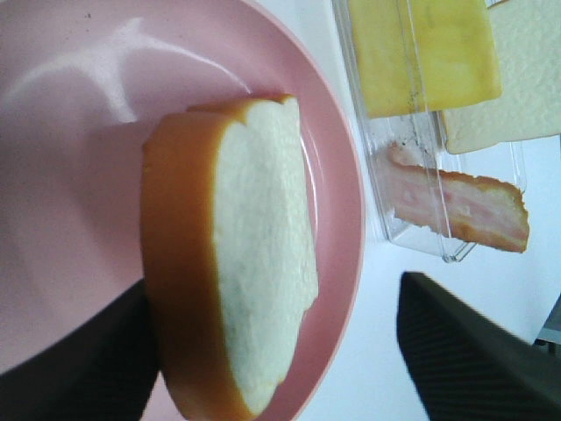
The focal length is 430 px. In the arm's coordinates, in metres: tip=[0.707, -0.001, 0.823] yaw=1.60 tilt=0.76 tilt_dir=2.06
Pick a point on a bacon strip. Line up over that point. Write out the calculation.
Bacon strip: pixel (486, 210)
Spot straight below the gripper: (143, 254)
Offset right in the image ≈ 0.167 m
Offset up in the image ≈ 0.015 m
Image right, in the arm's axes = (cos(yaw), sin(yaw)) = (cos(1.60), sin(1.60)) = (-0.029, 1.000)
Image up, in the arm's axes = (-sin(yaw), cos(yaw)) = (-1.000, -0.029)
Move = offset right · image right + offset up · image up = 0.167 · (-0.029, 1.000) + 0.015 · (-1.000, -0.029) = (-0.020, 0.167) m
New position = tip + move = (0.707, -0.001) + (-0.020, 0.167) = (0.687, 0.166) m
Distance to move = √((-0.020)² + 0.167²) = 0.168 m
Already lined up (within 0.02 m)? 0.168 ≥ 0.02, so no
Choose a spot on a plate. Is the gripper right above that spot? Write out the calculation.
Plate: pixel (94, 70)
Spot straight below the gripper: (143, 254)
Offset right in the image ≈ -0.020 m
Offset up in the image ≈ 0.074 m
Image right, in the arm's axes = (cos(yaw), sin(yaw)) = (cos(1.60), sin(1.60)) = (-0.029, 1.000)
Image up, in the arm's axes = (-sin(yaw), cos(yaw)) = (-1.000, -0.029)
Move = offset right · image right + offset up · image up = -0.020 · (-0.029, 1.000) + 0.074 · (-1.000, -0.029) = (-0.073, -0.022) m
New position = tip + move = (0.707, -0.001) + (-0.073, -0.022) = (0.634, -0.023) m
Distance to move = √((-0.073)² + (-0.022)²) = 0.076 m
Lined up (within 0.02 m)? 0.076 ≥ 0.02, so no
